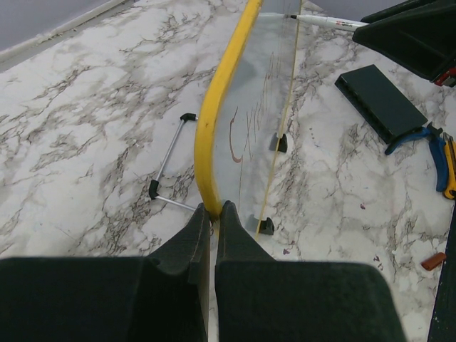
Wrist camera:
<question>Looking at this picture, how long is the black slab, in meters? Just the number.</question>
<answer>0.158</answer>
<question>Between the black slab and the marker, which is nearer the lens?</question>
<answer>marker</answer>
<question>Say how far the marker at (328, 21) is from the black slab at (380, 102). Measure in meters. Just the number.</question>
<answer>0.312</answer>
